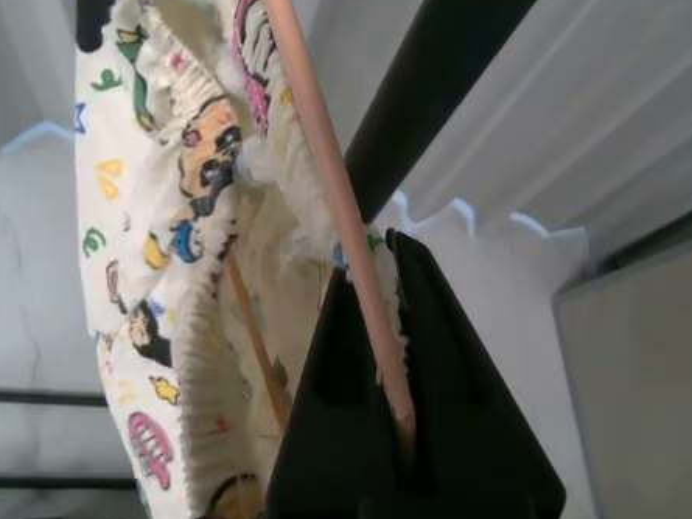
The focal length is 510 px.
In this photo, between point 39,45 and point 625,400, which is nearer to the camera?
point 39,45

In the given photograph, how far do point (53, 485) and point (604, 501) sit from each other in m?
1.192

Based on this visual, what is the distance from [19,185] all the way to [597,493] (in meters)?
1.507

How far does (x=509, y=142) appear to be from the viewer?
3.754 ft

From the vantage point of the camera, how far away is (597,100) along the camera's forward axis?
101.8 centimetres

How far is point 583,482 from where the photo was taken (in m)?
1.257

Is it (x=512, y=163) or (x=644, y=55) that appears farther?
(x=512, y=163)

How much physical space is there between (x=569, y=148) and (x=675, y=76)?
24.7cm

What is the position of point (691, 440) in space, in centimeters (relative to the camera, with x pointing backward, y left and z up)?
(-104.3, -71.3, -37.5)

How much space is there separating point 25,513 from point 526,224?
1.347 m

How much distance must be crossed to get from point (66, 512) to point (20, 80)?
2.720 ft

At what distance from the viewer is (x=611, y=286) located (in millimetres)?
1255

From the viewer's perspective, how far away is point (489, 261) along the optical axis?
138.4 cm

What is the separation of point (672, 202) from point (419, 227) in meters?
0.630

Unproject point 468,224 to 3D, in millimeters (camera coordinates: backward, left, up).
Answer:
(-1396, -336, 97)

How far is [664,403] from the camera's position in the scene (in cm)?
110.1

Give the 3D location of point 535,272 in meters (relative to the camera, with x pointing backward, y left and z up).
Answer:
(-1.414, -0.527, -0.036)

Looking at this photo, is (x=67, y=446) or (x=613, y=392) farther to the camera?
(x=613, y=392)

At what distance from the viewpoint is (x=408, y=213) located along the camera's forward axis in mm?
1354

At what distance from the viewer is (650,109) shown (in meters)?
1.060

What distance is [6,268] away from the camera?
3.302 ft
